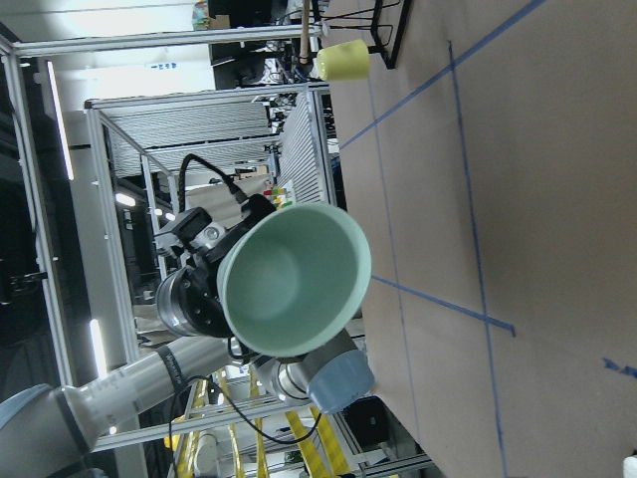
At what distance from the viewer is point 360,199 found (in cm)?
133.5

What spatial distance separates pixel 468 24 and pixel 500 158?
19.7 cm

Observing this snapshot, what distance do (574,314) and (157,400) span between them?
617mm

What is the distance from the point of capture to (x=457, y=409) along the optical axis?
35.03 inches

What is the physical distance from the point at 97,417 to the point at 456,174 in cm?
67.4

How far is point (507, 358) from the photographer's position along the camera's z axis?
686mm

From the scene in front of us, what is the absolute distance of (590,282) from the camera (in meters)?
0.493

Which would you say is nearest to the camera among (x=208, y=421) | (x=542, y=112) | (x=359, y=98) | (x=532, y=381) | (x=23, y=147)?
(x=542, y=112)

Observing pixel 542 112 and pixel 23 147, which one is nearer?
pixel 542 112

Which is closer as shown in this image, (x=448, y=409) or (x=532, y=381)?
(x=532, y=381)

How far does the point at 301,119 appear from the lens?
7.652ft

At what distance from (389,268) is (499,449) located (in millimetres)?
508

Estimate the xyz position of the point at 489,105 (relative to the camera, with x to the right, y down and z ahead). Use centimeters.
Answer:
(23.1, -18.1, 62.7)

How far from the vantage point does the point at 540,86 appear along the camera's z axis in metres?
0.522

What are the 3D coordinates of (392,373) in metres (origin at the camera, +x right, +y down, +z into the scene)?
(0.204, 0.382, 1.288)

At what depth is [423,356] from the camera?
1.028m

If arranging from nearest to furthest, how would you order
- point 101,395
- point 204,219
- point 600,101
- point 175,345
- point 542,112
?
point 204,219 → point 600,101 → point 542,112 → point 101,395 → point 175,345

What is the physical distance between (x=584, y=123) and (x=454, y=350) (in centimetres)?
51.5

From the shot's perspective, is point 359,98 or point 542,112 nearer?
point 542,112

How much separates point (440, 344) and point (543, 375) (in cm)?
32.8

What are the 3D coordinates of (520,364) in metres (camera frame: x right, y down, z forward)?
(0.284, 0.181, 0.653)

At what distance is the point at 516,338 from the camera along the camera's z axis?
2.143 ft

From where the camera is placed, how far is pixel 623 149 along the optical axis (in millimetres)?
425
